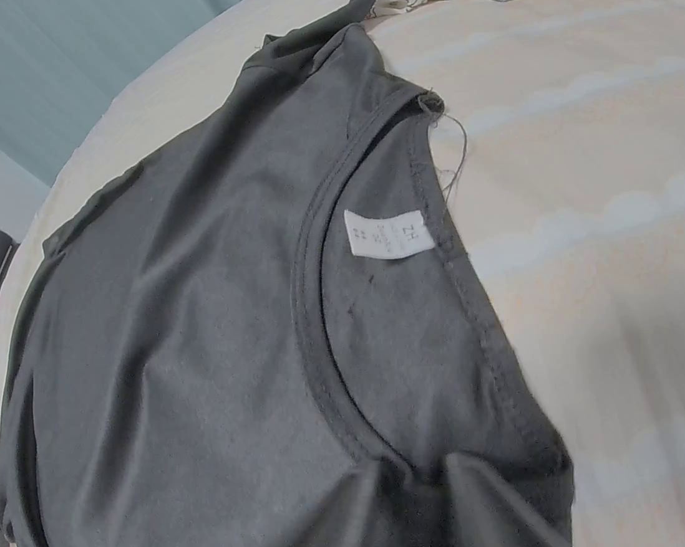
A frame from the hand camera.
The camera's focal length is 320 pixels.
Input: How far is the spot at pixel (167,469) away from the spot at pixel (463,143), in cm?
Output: 20 cm.
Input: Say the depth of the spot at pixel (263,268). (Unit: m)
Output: 0.15 m.
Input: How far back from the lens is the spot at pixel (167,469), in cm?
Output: 12 cm.
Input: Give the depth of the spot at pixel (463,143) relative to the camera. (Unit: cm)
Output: 14 cm.
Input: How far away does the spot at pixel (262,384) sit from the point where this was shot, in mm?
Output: 118 mm.
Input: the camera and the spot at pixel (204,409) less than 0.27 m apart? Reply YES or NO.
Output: YES.
